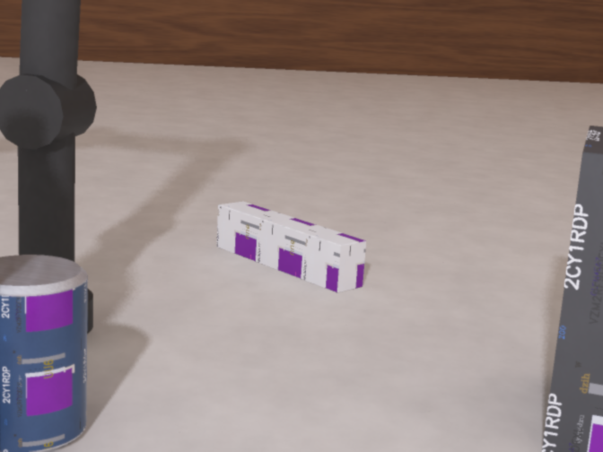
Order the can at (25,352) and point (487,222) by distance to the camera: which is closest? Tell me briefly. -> The can at (25,352) is closer.
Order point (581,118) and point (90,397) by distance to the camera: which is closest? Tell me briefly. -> Point (90,397) is closer.
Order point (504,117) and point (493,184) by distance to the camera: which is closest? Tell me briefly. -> Point (493,184) is closer.
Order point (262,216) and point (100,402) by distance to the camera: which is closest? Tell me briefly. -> Point (100,402) is closer.
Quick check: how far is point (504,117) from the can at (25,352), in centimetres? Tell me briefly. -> Best guess: 203.8 centimeters.
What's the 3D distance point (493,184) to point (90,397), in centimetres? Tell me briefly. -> Close to 101.0 centimeters.
